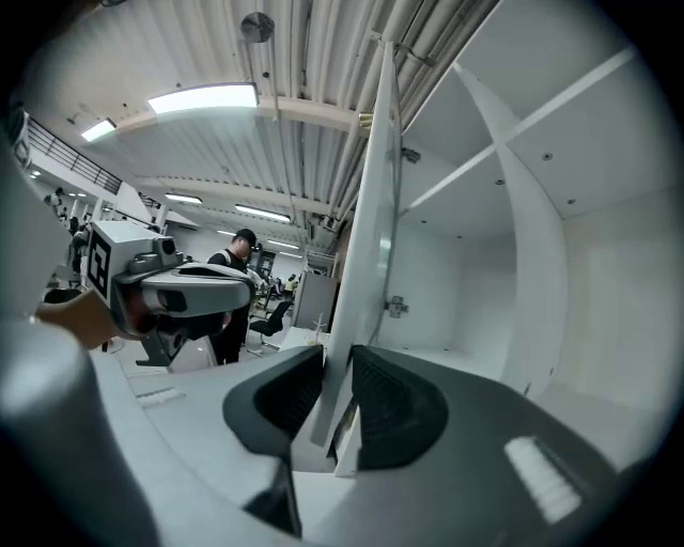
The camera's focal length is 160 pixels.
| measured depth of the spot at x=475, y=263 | 0.4 m |
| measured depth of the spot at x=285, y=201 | 2.9 m |
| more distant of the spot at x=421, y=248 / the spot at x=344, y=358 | The spot at x=421, y=248 |
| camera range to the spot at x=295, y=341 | 1.5 m |
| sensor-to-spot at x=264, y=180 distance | 2.5 m |
